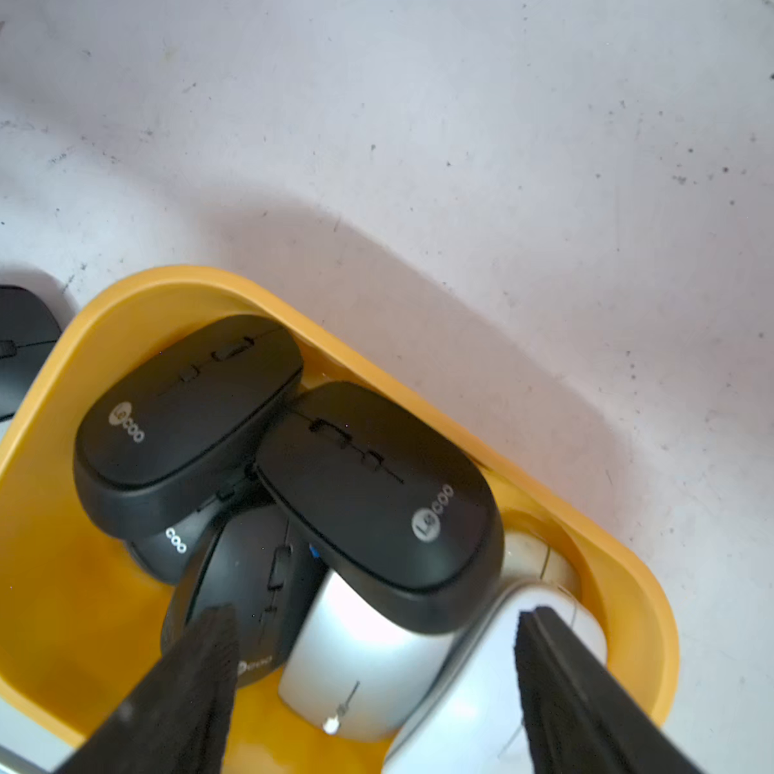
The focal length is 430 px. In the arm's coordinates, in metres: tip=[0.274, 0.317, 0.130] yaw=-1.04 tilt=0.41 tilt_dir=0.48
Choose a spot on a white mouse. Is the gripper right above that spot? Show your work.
White mouse: at (465, 734)
Going straight down, the gripper lands at: (387, 540)
Error right in the picture ≈ 0.031 m
Error up in the picture ≈ -0.081 m
Picture right, in the arm's axes = (cos(yaw), sin(yaw)) = (cos(-1.04), sin(-1.04)) = (0.506, -0.862)
Picture up, in the arm's axes = (-sin(yaw), cos(yaw)) = (0.862, 0.506)
Move = error right × picture right + error up × picture up = 0.031 × (0.506, -0.862) + (-0.081) × (0.862, 0.506) = (-0.054, -0.068) m
Target = tip + move = (0.274, 0.317) + (-0.054, -0.068) = (0.220, 0.249) m
Distance to move = √((-0.054)² + (-0.068)²) = 0.087 m
Lined up (within 0.02 m)? 0.087 ≥ 0.02, so no
